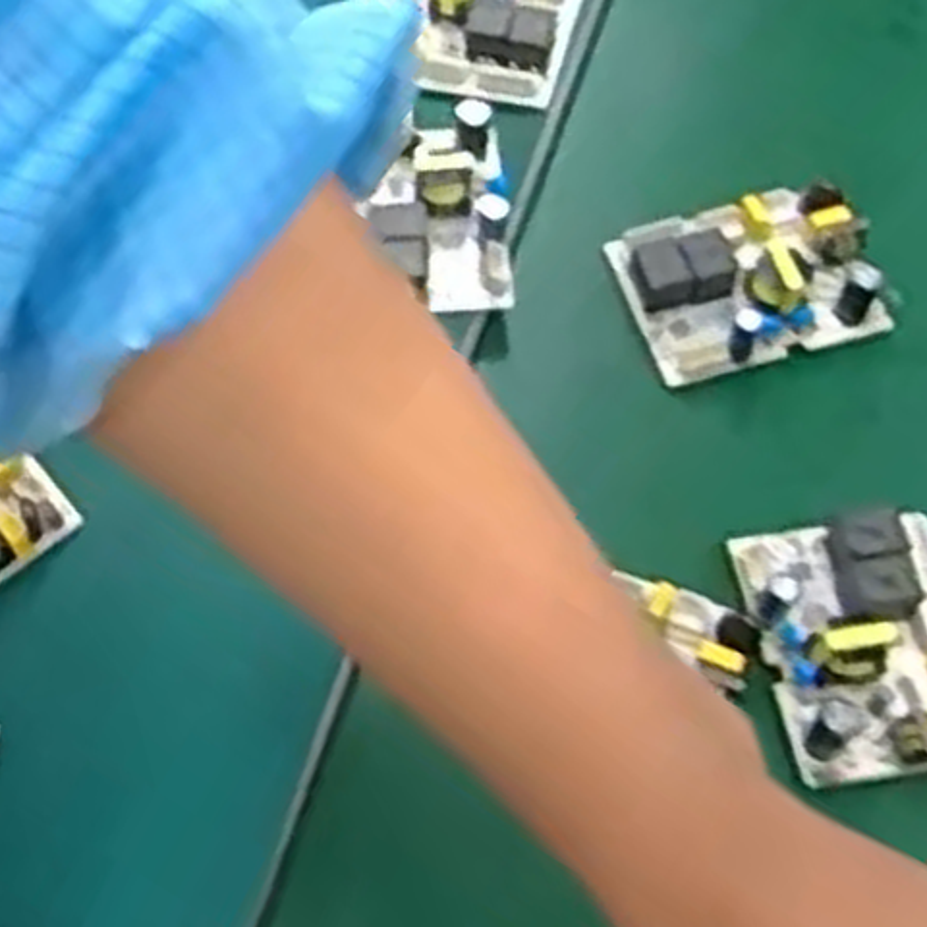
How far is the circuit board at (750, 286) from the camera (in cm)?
51.8
